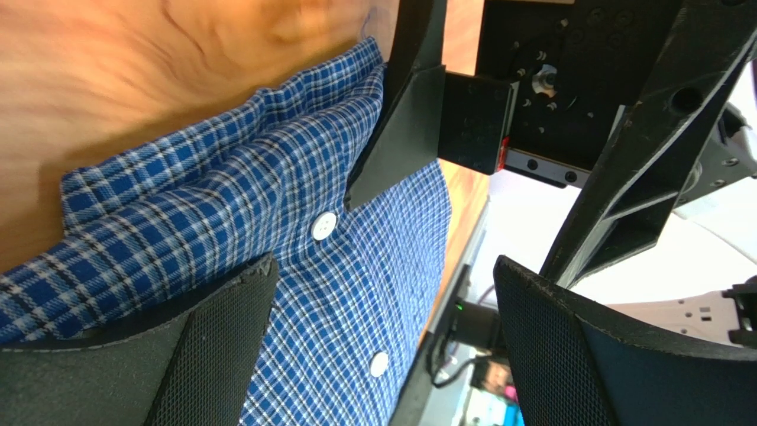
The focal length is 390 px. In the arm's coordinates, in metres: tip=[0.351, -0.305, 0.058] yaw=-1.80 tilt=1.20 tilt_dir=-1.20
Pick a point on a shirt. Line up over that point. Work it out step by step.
Shirt: at (294, 222)
Where the gripper would land: (307, 249)
Offset right in the picture ≈ -0.011 m
Offset up in the picture ≈ 0.016 m
Picture right, in the arm's axes = (cos(yaw), sin(yaw)) = (cos(-1.80), sin(-1.80)) = (-0.227, -0.974)
Picture up, in the arm's axes = (-sin(yaw), cos(yaw)) = (0.974, -0.227)
Move = offset right * picture right + offset up * picture up = -0.011 * (-0.227, -0.974) + 0.016 * (0.974, -0.227) = (0.018, 0.007) m
Target = tip + move = (0.351, -0.305) + (0.018, 0.007) = (0.369, -0.298) m
Length of the move = sqrt(0.018^2 + 0.007^2) = 0.019 m
Lined up before moving (within 0.02 m)? 0.019 < 0.02, so yes
